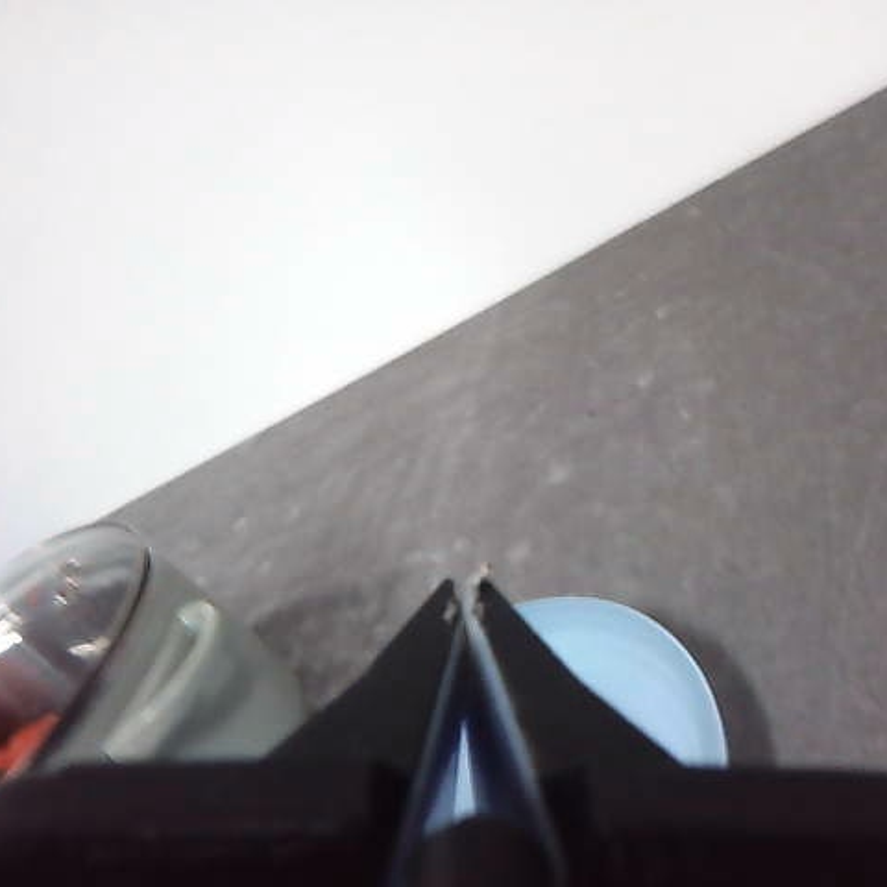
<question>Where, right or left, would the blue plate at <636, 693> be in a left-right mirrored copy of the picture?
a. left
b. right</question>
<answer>a.</answer>
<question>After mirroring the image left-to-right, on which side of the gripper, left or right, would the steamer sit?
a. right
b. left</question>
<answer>a.</answer>
